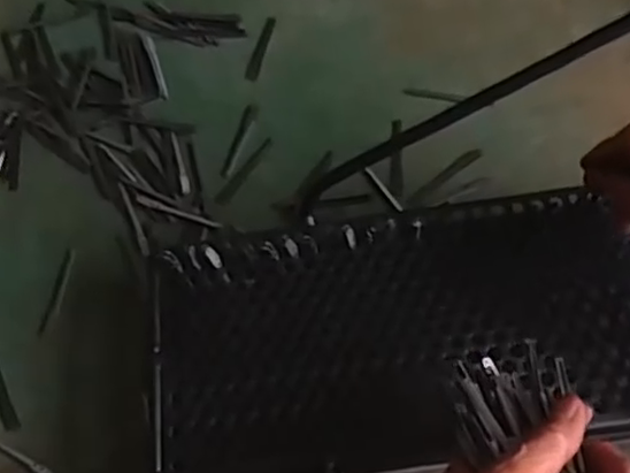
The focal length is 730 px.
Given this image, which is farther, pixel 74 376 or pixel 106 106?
pixel 106 106

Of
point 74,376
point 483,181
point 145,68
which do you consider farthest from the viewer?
point 145,68

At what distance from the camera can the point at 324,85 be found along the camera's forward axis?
58.0 centimetres

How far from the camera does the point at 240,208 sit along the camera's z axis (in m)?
0.529

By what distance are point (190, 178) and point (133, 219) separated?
50mm

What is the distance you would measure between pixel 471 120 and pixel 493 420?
0.893 ft

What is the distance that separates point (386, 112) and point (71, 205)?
246mm

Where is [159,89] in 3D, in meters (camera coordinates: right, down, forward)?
(-0.123, -0.117, 0.585)

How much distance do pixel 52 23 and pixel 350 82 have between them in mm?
261

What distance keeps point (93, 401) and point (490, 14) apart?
425 millimetres

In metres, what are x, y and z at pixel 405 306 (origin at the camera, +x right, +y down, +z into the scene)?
(0.063, 0.049, 0.512)

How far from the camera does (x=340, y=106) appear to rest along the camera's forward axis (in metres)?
0.572

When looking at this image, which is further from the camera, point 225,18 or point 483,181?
point 225,18

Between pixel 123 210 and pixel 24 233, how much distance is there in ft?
0.240

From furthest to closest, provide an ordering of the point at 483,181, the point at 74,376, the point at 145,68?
the point at 145,68 > the point at 483,181 > the point at 74,376

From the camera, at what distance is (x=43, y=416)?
47.0cm

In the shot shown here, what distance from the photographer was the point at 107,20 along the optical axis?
620mm

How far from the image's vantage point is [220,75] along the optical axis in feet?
1.932

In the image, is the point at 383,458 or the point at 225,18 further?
the point at 225,18

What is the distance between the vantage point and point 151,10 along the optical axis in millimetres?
624

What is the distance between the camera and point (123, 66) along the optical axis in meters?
0.595

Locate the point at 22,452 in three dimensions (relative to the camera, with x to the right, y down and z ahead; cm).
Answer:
(-18.0, 13.3, 45.7)

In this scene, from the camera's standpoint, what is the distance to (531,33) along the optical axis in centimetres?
59.1
